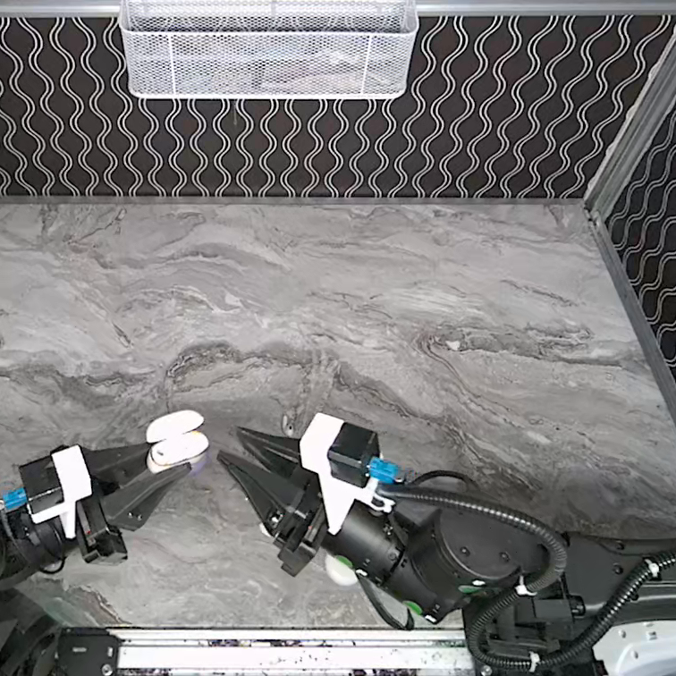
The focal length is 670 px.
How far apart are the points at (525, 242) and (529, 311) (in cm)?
15.3
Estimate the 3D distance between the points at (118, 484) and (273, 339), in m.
0.485
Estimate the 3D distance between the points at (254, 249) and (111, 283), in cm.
25.2
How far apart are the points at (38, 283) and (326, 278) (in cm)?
48.4
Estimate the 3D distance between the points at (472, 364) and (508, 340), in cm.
8.1
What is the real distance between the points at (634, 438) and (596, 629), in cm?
55.9
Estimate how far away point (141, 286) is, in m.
1.112
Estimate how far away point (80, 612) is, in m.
0.804
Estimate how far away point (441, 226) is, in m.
1.192
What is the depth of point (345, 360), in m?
1.020
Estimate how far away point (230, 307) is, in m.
1.081
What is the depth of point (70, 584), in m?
0.824
